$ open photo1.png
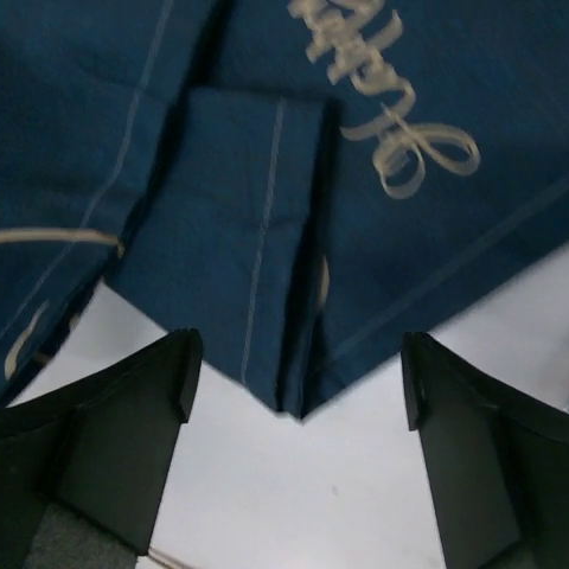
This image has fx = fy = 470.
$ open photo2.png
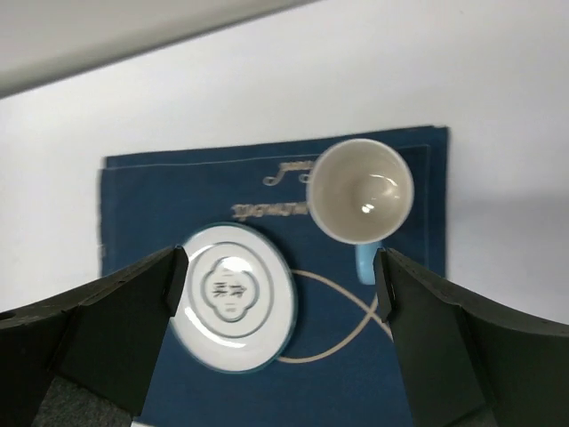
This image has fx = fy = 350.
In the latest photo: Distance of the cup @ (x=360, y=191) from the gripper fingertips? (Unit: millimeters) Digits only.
233
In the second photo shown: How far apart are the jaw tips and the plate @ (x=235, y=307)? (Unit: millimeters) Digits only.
298
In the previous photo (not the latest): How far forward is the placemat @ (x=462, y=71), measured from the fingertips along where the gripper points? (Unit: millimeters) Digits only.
79
